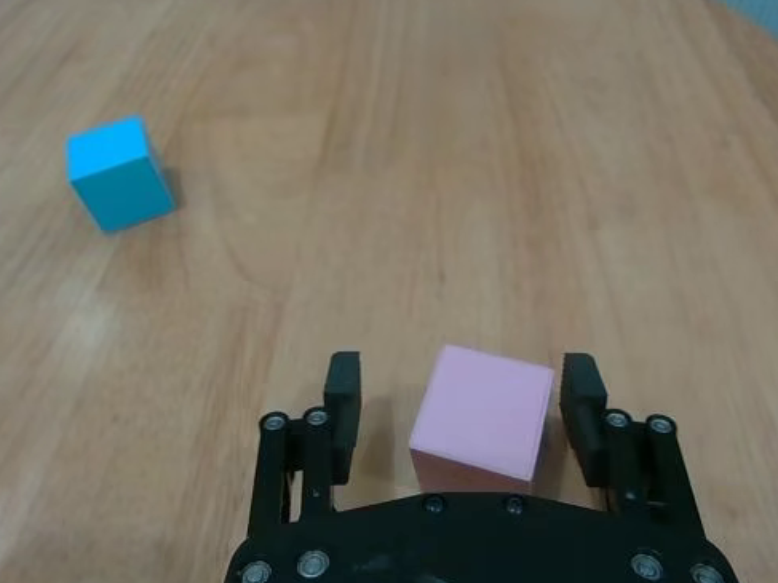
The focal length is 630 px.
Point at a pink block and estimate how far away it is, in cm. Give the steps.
Position in the image: (483, 414)
Endpoints: (418, 413), (540, 439)
Apparent span = √((540 - 418)² + (439 - 413)²) = 125 px
True span ≈ 3.0 cm
Depth = focal length · true span / apparent span = 630 · 3.0 / 125 = 15.1 cm
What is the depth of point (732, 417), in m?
0.179
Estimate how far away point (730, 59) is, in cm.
29.9
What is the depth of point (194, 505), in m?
0.176
